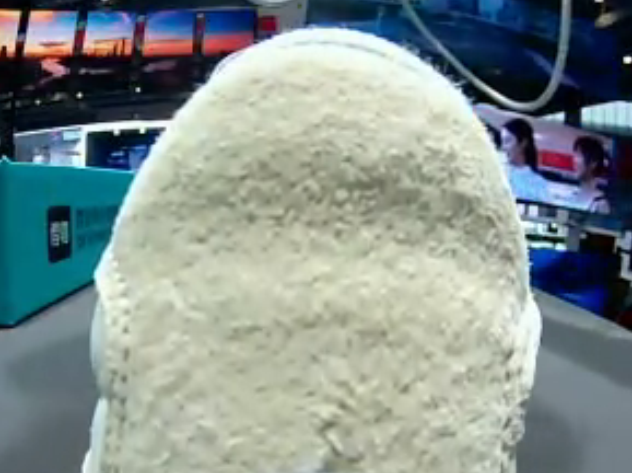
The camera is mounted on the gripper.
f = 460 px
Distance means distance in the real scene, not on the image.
I'm wondering how far the point at (217, 250) is from the point at (532, 75). Round it. ~158 inches
What's the range from the camera to the point at (348, 467)? Round it. ~2 inches
Quick check: how far is the point at (348, 467) from the point at (517, 55)? Round it. ~157 inches
How far back from the lens is the point at (609, 322)? Round it. ~17 inches
How far off is the point at (609, 322) from the point at (235, 18)? Round it. ~222 inches
Is the point at (235, 18) further back in the scene than the point at (217, 250)? yes
What depth does the camera see the point at (517, 55) at? Round it. ~132 inches
